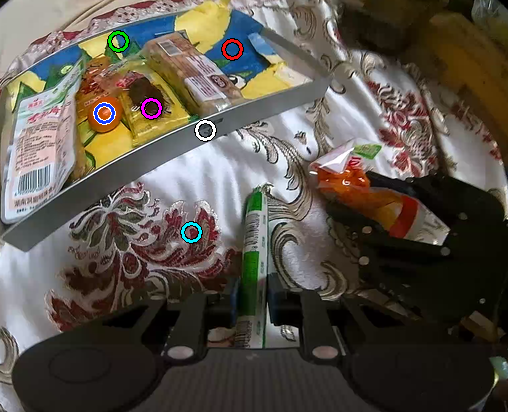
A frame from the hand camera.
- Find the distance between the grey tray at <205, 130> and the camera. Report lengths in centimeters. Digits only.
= 18.3
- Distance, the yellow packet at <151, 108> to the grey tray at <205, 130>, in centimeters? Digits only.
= 5.5
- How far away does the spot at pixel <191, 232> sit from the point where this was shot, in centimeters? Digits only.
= 18.2
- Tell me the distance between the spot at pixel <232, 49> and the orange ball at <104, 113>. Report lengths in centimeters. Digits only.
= 20.1
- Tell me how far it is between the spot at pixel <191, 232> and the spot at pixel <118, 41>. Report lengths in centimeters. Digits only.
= 29.4
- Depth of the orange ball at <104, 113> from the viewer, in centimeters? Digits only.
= 17.2
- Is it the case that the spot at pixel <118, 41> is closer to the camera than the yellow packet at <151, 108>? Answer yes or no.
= No
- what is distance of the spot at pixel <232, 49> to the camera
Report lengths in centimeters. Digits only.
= 28.7
